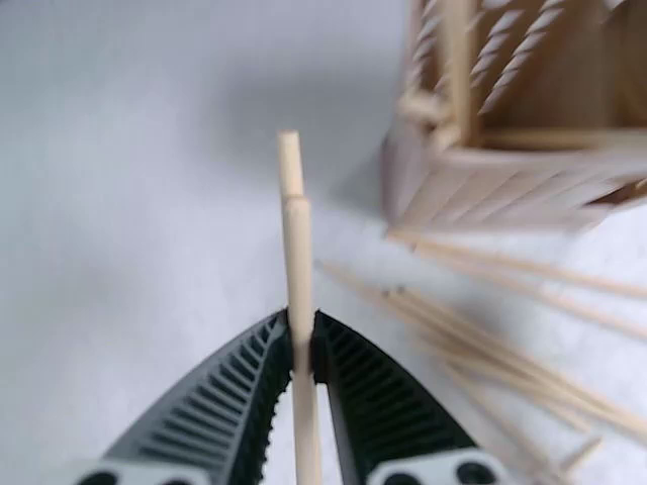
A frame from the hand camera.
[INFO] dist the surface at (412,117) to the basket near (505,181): 6 cm
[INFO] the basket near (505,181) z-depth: 18 cm
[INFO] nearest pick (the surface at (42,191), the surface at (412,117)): The surface at (412,117)
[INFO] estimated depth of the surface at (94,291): 31 cm
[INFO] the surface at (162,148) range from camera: 31 cm
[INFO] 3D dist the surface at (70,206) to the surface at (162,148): 8 cm
